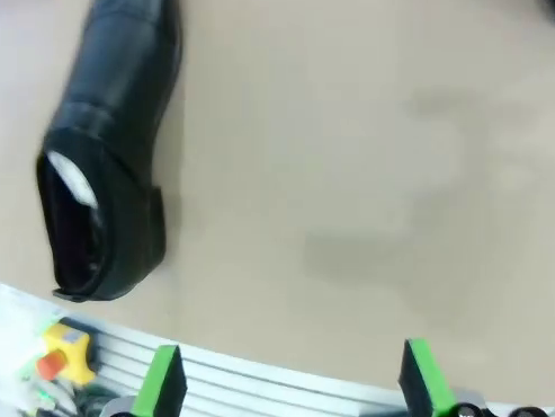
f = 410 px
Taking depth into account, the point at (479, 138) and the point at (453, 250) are 8.2 centimeters apart.
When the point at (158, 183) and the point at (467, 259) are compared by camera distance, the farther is the point at (158, 183).
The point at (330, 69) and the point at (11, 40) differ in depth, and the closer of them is the point at (330, 69).
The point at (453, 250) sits 27.4 centimeters from the camera.
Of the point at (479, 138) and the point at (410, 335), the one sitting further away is the point at (410, 335).
